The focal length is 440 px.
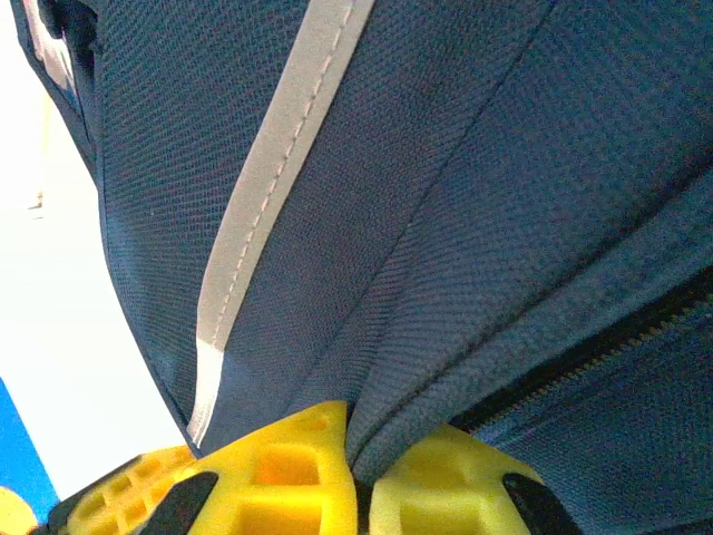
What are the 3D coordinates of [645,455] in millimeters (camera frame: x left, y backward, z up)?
(-57, -85, -37)

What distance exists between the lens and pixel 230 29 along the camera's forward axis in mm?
102

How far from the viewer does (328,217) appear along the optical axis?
4.05 inches

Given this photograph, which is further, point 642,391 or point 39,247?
point 39,247

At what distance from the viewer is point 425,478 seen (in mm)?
63

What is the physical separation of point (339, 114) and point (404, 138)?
0.63 inches

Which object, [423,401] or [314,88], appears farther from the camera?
[314,88]

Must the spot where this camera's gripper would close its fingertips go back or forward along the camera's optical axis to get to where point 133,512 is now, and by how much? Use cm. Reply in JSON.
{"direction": "forward", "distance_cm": 8.4}

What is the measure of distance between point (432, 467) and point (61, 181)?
0.660 m

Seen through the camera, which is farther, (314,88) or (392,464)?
(314,88)

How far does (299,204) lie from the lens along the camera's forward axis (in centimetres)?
10.6

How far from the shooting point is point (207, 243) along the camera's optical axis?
0.131 metres

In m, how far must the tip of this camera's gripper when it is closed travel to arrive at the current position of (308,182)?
0.056

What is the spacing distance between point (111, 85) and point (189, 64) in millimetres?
45

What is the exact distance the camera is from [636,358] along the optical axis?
0.073m

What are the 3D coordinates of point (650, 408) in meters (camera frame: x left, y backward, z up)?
(-0.054, -0.080, -0.026)

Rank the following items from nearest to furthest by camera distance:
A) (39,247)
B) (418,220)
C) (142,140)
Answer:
(418,220), (142,140), (39,247)

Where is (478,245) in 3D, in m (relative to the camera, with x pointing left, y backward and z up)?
(-0.019, -0.068, 0.003)

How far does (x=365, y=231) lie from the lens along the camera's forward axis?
0.097 metres

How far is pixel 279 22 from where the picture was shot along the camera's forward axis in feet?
0.302

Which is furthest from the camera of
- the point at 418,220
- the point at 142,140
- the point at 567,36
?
the point at 142,140

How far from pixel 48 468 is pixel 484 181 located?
76.8cm

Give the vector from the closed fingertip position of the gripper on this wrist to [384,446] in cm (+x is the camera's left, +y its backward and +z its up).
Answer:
(-0.3, 2.7, 0.6)

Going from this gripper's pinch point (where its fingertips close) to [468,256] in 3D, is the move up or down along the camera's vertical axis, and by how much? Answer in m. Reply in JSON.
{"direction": "up", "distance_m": 0.035}

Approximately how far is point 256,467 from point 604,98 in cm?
7.3

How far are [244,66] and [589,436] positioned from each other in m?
0.110

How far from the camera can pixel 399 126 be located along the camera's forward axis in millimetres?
86
